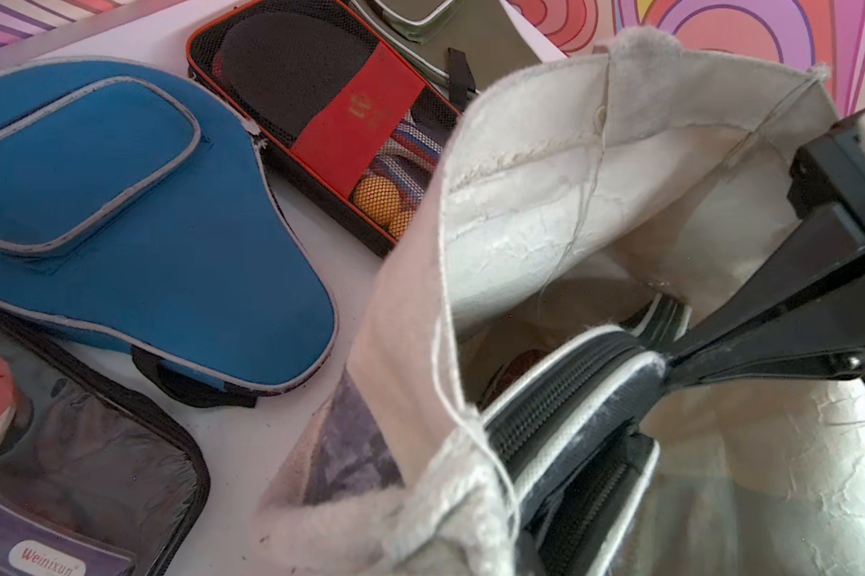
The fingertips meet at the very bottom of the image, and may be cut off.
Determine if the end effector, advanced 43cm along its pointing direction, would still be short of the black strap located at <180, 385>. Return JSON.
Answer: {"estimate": false}
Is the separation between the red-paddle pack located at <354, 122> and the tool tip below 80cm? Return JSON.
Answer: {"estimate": true}
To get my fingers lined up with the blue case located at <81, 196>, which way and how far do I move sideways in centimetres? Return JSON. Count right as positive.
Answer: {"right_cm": -26.9}
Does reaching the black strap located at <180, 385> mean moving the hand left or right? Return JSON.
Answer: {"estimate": "left"}
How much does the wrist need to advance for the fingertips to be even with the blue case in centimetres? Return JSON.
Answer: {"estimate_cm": 24.4}
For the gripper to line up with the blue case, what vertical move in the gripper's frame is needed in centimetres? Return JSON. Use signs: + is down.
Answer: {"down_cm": -0.3}
